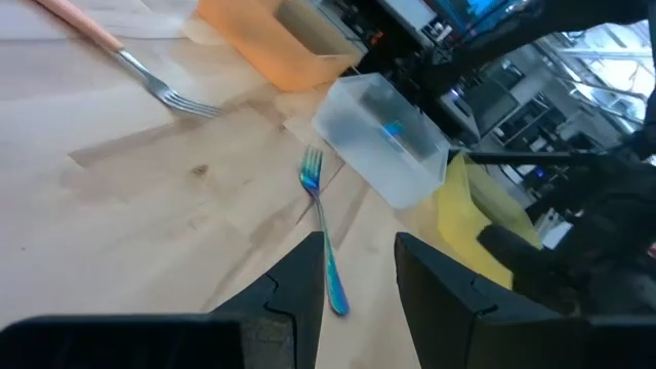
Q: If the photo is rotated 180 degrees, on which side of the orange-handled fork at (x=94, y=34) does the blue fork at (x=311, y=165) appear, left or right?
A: left
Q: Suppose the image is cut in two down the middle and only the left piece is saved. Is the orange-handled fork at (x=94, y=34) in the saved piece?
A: yes
